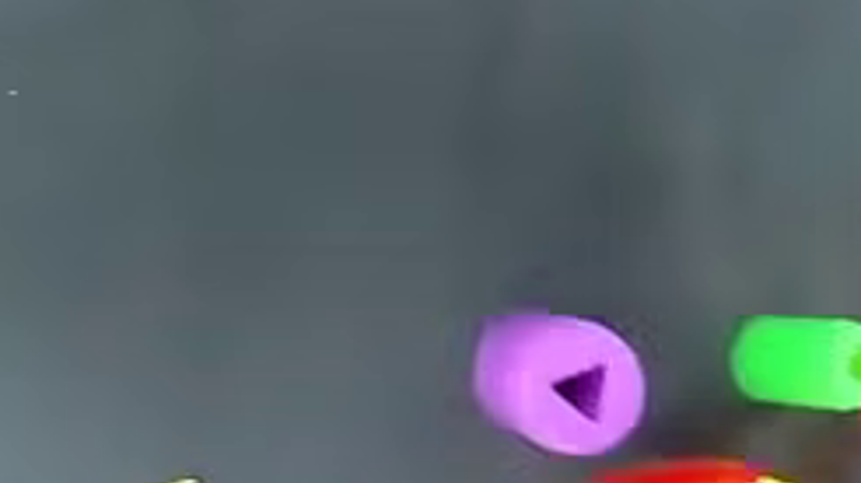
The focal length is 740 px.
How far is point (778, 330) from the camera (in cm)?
21.5
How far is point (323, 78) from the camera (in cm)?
21.6
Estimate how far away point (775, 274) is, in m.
0.235
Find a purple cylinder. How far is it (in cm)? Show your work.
Pixel: (558, 383)
Edge pixels: (560, 316), (560, 453)
Apparent size = 453 - 316 = 137 px
Actual size ~ 3.1 cm
Depth = focal length * actual size / apparent size = 740 * 3.1 / 137 = 16.7 cm
